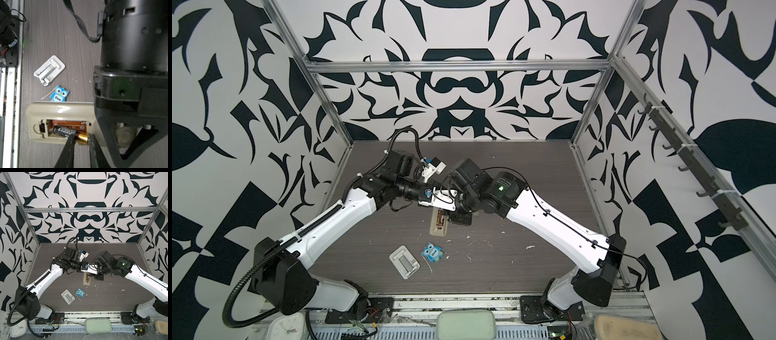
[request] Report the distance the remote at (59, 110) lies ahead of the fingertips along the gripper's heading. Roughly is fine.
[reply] The fingertips would come level with the remote at (59, 110) after a forward move of 0.02 m.
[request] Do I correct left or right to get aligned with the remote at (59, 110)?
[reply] From the hand's current position, the remote at (59, 110) is to the left.
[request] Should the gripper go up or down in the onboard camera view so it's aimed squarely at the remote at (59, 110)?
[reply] In image space, the end effector points at the remote at (59, 110) after moving up.
